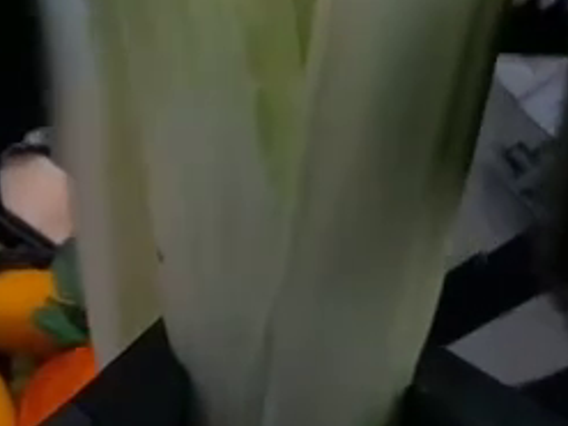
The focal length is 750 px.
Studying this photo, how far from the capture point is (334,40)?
0.07 m

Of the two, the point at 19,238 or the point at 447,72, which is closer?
the point at 447,72

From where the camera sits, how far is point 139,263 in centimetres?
8.3

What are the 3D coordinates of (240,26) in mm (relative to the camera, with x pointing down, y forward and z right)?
(-19, 75, -5)

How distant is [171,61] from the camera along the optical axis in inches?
2.98

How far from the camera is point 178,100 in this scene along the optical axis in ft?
0.25

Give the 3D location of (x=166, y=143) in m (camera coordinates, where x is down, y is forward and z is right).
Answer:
(-0.007, 0.078, -0.013)

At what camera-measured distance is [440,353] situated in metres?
0.09

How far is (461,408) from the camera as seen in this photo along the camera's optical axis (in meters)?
0.07

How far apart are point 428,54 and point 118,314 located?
0.04 meters

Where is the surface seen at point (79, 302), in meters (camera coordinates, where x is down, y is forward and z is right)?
(0.051, 0.417, -0.118)

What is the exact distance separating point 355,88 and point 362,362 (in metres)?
0.03

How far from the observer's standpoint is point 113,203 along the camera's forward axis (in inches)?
3.19

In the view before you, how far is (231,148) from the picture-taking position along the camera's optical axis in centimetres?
7.7

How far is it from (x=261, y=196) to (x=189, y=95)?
0.51 inches

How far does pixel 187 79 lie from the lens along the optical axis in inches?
2.99

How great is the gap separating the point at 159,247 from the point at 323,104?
2.4cm

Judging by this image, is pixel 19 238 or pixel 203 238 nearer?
pixel 203 238

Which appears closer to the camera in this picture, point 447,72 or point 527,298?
point 447,72
